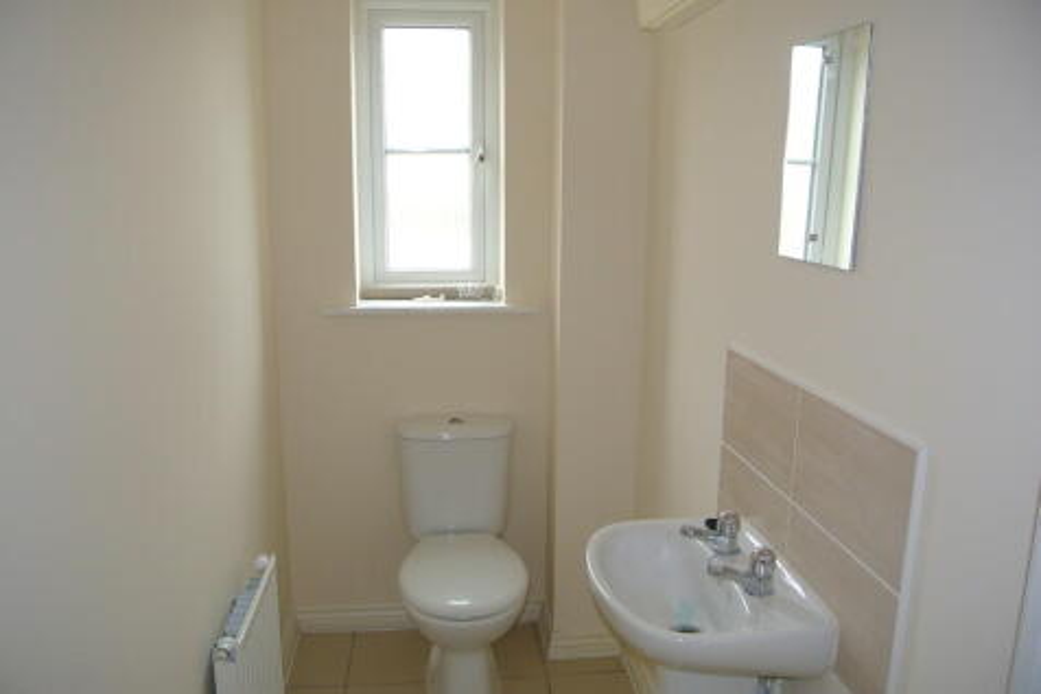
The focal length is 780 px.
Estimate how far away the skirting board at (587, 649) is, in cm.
259.6
